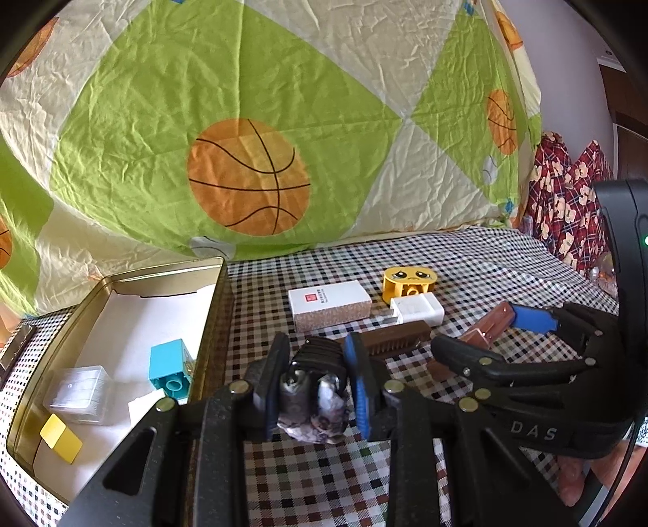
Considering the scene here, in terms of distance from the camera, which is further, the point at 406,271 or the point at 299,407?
the point at 406,271

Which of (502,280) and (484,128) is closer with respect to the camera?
(502,280)

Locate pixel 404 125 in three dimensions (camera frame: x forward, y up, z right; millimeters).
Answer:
(313, 233, 136)

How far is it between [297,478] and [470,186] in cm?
53.4

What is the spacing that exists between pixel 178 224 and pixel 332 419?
299 mm

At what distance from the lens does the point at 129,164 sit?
217mm

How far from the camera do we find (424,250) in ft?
1.248

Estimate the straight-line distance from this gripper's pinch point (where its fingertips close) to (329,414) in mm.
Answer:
50

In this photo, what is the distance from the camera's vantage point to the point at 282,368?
0.308ft

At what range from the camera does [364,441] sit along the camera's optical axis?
0.456ft

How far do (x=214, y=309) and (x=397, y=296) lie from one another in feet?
0.615

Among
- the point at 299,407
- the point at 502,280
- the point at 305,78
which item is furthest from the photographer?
the point at 502,280

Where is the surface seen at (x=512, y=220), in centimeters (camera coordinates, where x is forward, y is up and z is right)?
(47.8, 14.6, 50.4)

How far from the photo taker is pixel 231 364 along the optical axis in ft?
0.671

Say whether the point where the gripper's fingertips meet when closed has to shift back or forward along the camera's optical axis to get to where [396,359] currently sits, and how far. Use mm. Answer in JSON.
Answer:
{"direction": "forward", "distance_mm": 72}

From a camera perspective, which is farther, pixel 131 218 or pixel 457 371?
pixel 131 218

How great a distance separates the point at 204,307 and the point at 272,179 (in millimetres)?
179

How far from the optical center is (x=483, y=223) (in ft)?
1.521

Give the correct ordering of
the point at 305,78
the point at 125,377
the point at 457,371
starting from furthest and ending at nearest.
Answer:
the point at 305,78 → the point at 125,377 → the point at 457,371

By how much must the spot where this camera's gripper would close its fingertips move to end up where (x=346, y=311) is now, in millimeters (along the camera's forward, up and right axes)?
(108, 1, 30)

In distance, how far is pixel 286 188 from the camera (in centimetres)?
30.6

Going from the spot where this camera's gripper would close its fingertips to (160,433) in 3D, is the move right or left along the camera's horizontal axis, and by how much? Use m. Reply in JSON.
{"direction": "left", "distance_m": 0.046}

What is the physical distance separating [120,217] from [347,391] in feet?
1.129

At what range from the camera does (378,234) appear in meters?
0.405

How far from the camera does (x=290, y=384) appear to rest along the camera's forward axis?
0.271 ft

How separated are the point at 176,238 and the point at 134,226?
6.7 centimetres

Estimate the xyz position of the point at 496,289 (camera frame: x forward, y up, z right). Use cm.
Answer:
(28.0, -1.7, 25.1)
